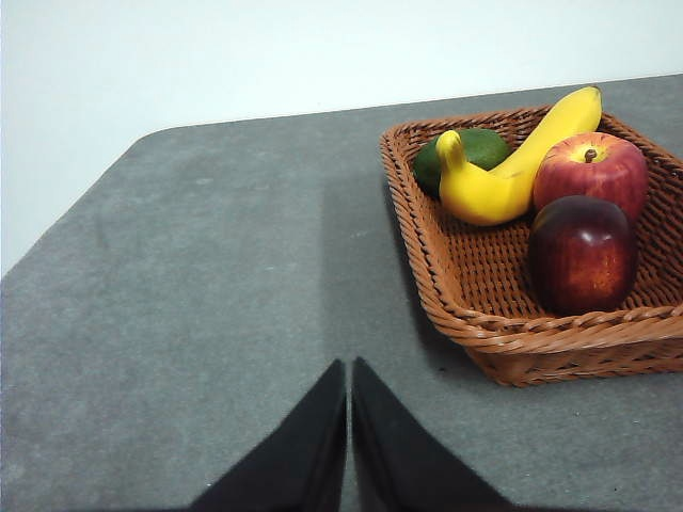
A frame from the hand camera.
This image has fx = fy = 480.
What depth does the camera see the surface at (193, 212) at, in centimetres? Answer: 46.7 centimetres
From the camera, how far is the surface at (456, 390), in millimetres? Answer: 260 millimetres
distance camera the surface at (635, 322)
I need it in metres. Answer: 0.208 metres
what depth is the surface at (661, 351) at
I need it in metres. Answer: 0.234 metres
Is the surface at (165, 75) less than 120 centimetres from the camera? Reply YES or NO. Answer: YES
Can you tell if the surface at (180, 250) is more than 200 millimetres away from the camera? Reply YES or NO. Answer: YES
